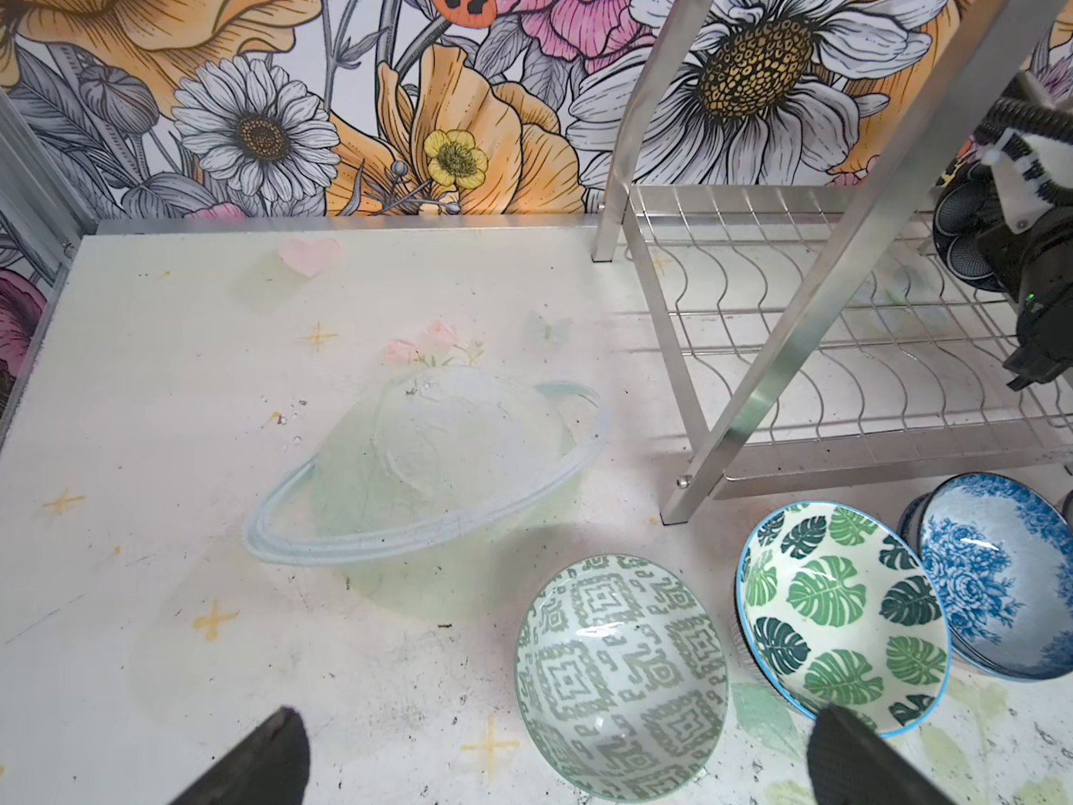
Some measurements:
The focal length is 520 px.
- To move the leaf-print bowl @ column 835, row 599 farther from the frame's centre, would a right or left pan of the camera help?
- Left
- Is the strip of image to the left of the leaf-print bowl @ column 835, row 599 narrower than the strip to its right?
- No
